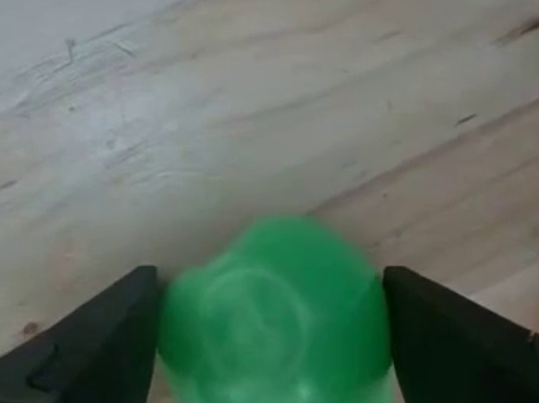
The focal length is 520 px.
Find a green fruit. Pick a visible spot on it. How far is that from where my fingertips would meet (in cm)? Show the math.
Where the fingertips would meet: at (279, 291), depth ~ 11.0 cm
Green fruit: at (275, 343), depth ~ 8.7 cm
Ahead = object depth - fingertip depth = 8.7 - 11.0 = -2.3 cm
Right of the fingertips ~ -0.3 cm
Down from the fingertips ~ 0.5 cm
Straight-line distance = sqrt(ahead**2 + right**2 + down**2) = sqrt((-2.3)**2 + (-0.3)**2 + 0.5**2) = 2.4 cm
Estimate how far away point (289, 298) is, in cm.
8.9
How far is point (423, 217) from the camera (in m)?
0.113
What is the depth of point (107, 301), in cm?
8.5
